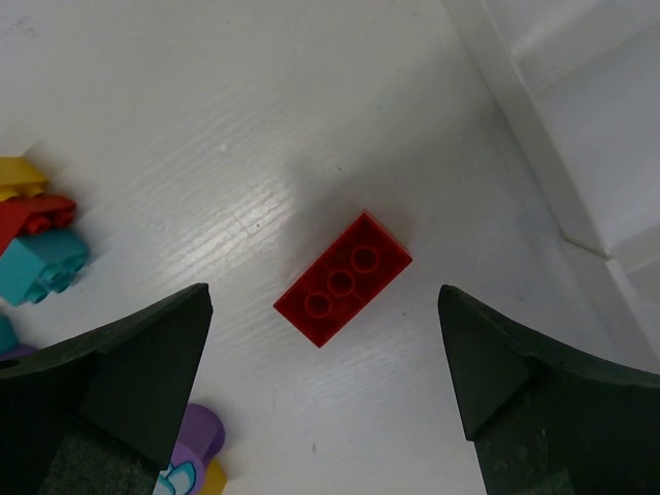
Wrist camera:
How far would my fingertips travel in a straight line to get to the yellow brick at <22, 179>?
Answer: Approximately 169 mm.
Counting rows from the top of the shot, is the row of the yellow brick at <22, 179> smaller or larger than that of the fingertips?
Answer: Smaller.
